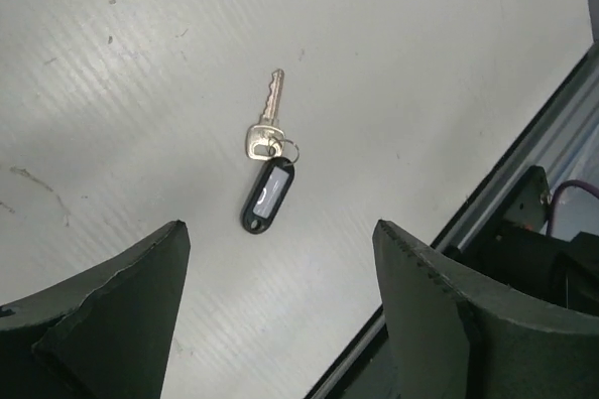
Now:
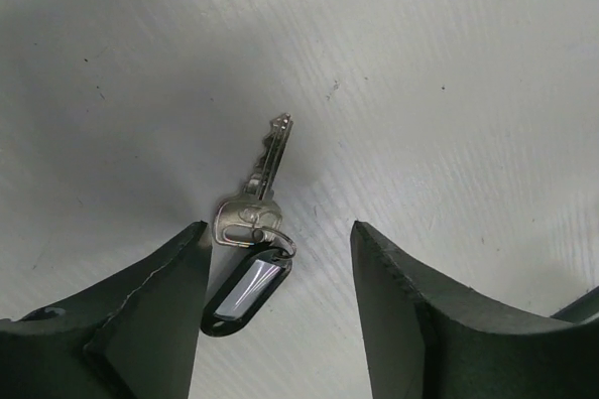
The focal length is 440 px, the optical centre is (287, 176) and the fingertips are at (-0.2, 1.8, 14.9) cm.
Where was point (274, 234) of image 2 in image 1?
[282, 146]
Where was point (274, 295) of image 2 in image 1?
[286, 199]
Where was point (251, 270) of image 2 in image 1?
[272, 177]
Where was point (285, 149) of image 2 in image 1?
[281, 92]
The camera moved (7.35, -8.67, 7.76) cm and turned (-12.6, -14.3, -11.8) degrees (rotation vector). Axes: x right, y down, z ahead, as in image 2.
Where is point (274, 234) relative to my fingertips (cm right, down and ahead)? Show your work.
In image 1: (282, 146)
Lens distortion: small
Corrected for the turn = (282, 146) rotated by (12.6, 14.3, 11.8) degrees = (413, 55)
Shift in y = 55 - 234 = -179 px
Pixels from centre = 55 - 176 = -121 px
Depth = (focal length · move down - pixels from centre · move ahead) / shift = (440 · (-8.67) - (-121) · 7.76) / (-179) = (-3814.8 - (-938.96)) / (-179) = -2875.84 / (-179) = 16.1 cm
Right of the camera = (x - centre x) · depth / focal length = (274 - 287) · 16.1 / 440 = -0.5 cm
Down from the camera = (y - centre y) · depth / focal length = (234 - 176) · 16.1 / 440 = 2.1 cm
From the fingertips = (right, down, depth) - fingertips = (-0.5, 2.1, 16.1) - (-0.2, 1.8, 14.9) = (-0.3, 0.3, 1.2) cm
Would closing now pinch that exact spot? maybe
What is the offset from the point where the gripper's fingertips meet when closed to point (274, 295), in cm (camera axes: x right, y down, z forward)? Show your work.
In image 1: (286, 199)
Lens distortion: small
Corrected for the turn = (286, 199) rotated by (12.6, 14.3, 11.8) degrees = (404, 112)
Shift in y = 112 - 295 = -183 px
Pixels from centre = 112 - 176 = -64 px
Depth = (focal length · move down - pixels from centre · move ahead) / shift = (440 · (-8.67) - (-64) · 7.76) / (-183) = (-3814.8 - (-496.64)) / (-183) = -3318.16 / (-183) = 18.1 cm
Right of the camera = (x - centre x) · depth / focal length = (274 - 287) · 18.1 / 440 = -0.5 cm
Down from the camera = (y - centre y) · depth / focal length = (295 - 176) · 18.1 / 440 = 4.9 cm
From the fingertips = (right, down, depth) - fingertips = (-0.5, 4.9, 18.1) - (-0.2, 1.8, 14.9) = (-0.3, 3.1, 3.2) cm
Would closing now pinch that exact spot? no
